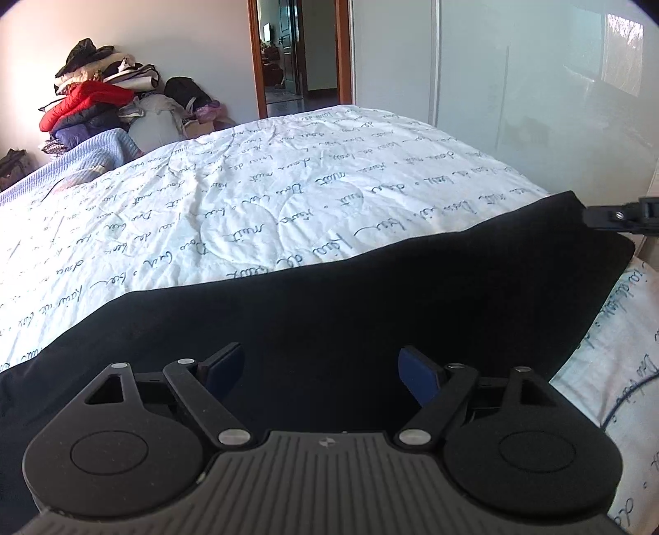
(1) From the camera's point of view, which is nearer: pixel x=192, y=191 or pixel x=197, y=98? Return JSON.
Solution: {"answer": "pixel x=192, y=191"}
(2) Which one is farther, camera-wise: pixel x=216, y=285 or pixel x=311, y=352? Return JSON.
Solution: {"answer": "pixel x=216, y=285"}
(3) How far back from the lens is pixel x=211, y=145 (m)? Return JSON.
Solution: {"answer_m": 0.558}
